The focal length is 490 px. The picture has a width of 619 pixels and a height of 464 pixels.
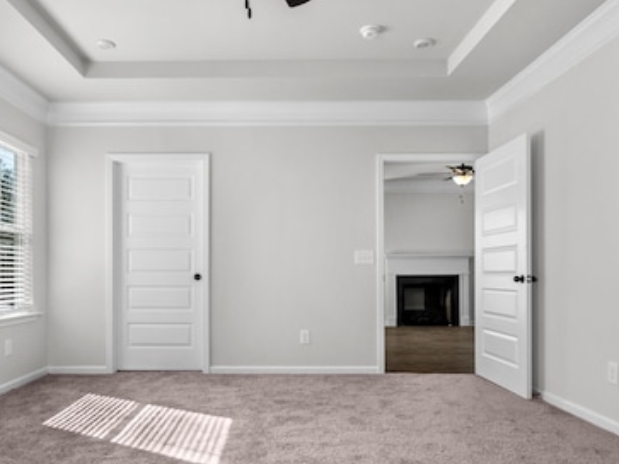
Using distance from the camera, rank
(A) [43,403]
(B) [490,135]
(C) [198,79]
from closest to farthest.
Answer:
(A) [43,403]
(C) [198,79]
(B) [490,135]

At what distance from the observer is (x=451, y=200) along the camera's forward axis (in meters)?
9.14

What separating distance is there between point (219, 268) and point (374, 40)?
90.2 inches

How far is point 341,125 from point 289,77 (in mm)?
804

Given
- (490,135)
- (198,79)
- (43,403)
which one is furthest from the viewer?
(490,135)

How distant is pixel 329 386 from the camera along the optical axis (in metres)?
4.05

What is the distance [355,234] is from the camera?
4.66 metres

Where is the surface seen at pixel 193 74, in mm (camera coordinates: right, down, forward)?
(-955, -1266, 4070)

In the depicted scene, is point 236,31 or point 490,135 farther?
point 490,135

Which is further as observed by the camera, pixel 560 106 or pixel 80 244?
pixel 80 244

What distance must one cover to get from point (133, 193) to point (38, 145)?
3.01 feet

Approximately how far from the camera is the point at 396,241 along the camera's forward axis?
9.02 metres

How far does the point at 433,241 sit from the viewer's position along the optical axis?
902 centimetres

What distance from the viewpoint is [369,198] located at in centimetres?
471

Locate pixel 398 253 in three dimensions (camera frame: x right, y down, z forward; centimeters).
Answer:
(154, 41, 890)

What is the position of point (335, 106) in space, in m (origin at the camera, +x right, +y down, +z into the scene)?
(0.21, -1.13, 4.68)

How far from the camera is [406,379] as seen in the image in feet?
14.3

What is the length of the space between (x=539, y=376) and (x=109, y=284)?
12.0 ft

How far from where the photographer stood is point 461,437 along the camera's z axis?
9.24 feet

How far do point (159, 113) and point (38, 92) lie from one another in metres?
1.04

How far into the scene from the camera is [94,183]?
14.8 ft

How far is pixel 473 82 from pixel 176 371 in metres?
3.63

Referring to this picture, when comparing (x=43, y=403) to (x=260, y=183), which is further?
(x=260, y=183)
